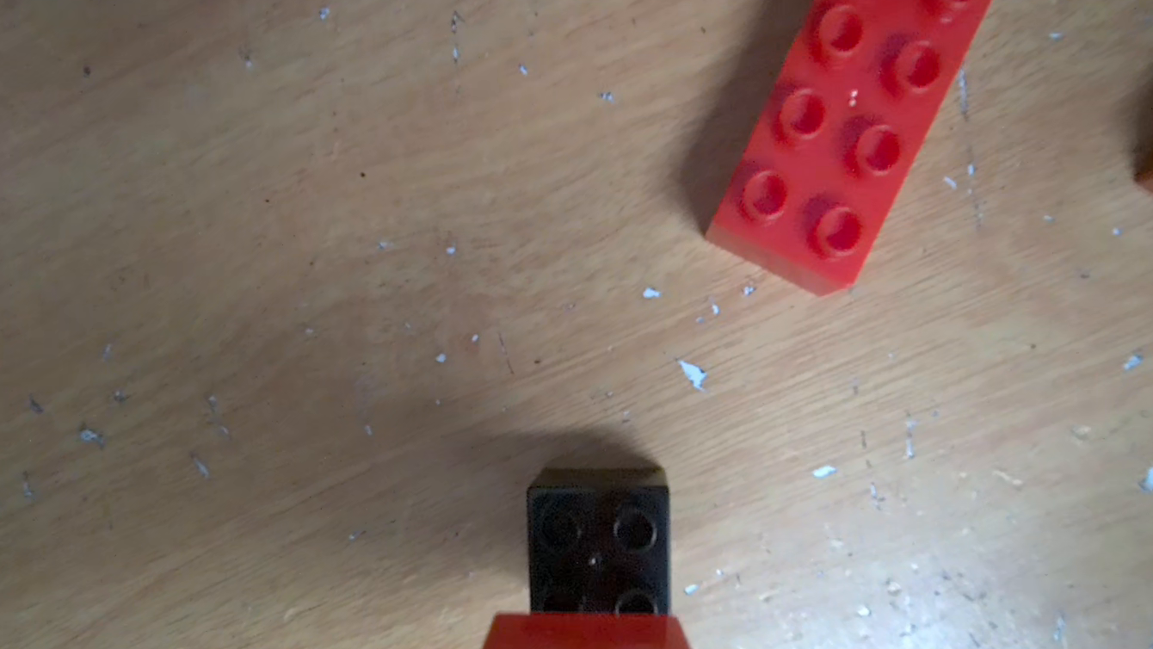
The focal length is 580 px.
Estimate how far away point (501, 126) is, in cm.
14.3
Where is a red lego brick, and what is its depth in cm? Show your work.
Location: (901, 1)
Opposite edges: (781, 71), (924, 138)
Size in the image = √((924 − 781)² + (138 − 71)²) = 158 px
True size ≈ 3.1 cm
Depth = focal length × true size / size in the image = 580 × 3.1 / 158 = 11.4 cm
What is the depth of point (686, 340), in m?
0.142
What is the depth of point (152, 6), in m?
0.149
